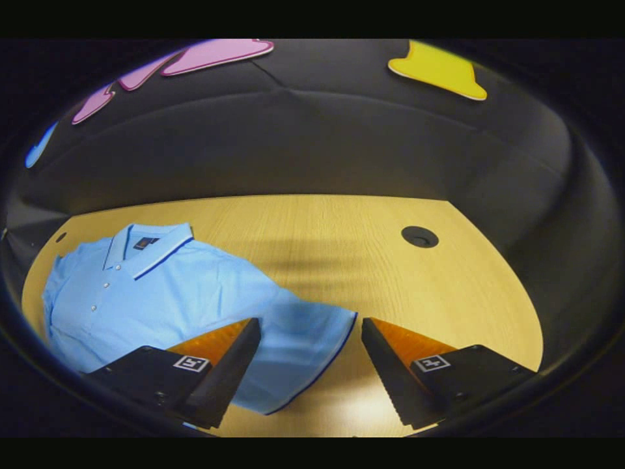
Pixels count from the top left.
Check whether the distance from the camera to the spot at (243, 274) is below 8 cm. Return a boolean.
false
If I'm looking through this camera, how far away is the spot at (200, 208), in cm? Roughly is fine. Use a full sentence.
The camera is separated from the spot at (200, 208) by 32 cm.
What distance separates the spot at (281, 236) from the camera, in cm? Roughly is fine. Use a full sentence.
Seen from the camera, the spot at (281, 236) lies at a depth of 26 cm.
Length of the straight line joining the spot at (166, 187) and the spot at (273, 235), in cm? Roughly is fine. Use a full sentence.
Measured in 3D, the distance from the spot at (166, 187) to the spot at (273, 235) is 29 cm.
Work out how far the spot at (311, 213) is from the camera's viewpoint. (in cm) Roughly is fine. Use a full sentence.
Relative to the camera, the spot at (311, 213) sits at a depth of 30 cm.
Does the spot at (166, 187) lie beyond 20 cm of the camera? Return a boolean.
true
